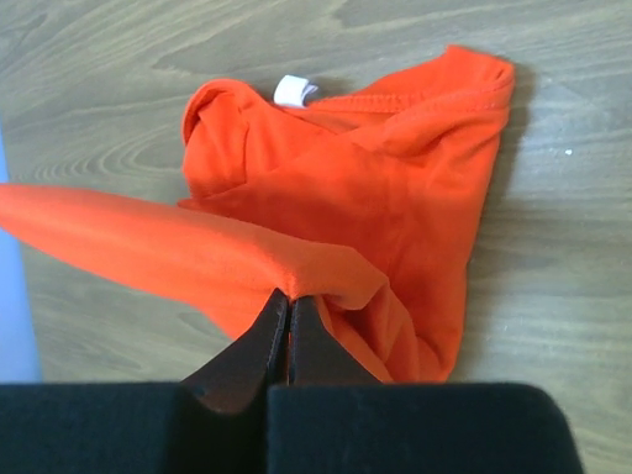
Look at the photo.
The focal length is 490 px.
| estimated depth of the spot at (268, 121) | 31.0 centimetres |
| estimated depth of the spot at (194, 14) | 36.6 centimetres |
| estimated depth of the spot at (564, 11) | 21.8 centimetres |
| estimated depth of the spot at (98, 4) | 44.3 centimetres |
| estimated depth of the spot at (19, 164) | 60.8 centimetres |
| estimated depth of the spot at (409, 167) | 25.9 centimetres |
